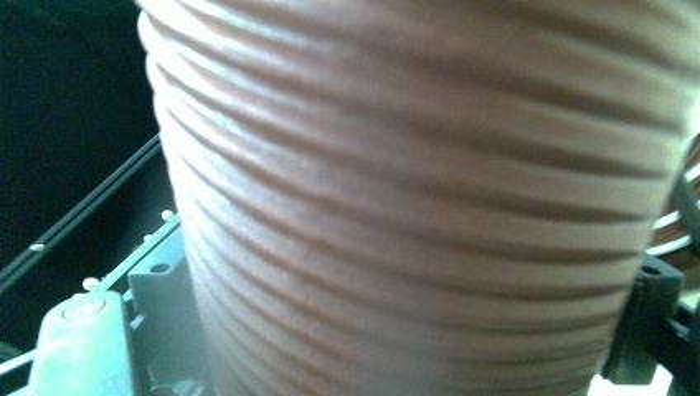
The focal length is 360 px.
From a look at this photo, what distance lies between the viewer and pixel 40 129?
1030 millimetres

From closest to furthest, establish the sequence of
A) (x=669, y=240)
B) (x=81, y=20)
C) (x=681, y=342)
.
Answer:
(x=681, y=342) → (x=669, y=240) → (x=81, y=20)

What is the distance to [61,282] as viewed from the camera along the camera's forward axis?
1.093 metres

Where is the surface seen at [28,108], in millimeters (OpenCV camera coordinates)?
(-905, -253, 1006)

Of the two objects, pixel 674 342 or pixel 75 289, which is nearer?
pixel 674 342

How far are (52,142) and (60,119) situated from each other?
0.073 m

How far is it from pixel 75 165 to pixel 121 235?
252mm

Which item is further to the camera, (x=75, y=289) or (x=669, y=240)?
(x=75, y=289)

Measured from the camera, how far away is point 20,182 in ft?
3.369

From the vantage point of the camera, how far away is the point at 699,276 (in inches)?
5.46

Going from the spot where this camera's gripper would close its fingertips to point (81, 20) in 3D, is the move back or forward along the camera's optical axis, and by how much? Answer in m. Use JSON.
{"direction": "forward", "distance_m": 0.926}

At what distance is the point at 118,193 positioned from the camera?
3.823 feet

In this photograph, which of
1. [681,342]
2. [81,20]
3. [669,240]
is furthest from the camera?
[81,20]

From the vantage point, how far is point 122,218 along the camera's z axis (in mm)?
1169

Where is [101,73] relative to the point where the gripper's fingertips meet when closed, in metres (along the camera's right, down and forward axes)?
(-0.765, -0.386, 0.974)

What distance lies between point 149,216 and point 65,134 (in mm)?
338

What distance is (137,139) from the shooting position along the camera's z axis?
1175 millimetres

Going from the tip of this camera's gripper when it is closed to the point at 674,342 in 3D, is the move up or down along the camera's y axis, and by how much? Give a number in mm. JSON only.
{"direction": "down", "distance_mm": 21}

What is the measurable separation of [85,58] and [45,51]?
8.9cm

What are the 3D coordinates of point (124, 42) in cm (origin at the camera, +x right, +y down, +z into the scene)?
(-69.7, -48.3, 110.4)

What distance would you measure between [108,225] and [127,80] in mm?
469

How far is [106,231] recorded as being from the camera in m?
1.150

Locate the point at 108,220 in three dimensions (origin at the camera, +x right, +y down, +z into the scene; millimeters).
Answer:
(-780, 73, 1153)

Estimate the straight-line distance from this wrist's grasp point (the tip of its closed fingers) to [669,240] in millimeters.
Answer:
123

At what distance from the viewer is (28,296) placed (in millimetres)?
1057

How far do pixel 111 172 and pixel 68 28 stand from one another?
1.396 ft

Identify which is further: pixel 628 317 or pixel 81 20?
pixel 81 20
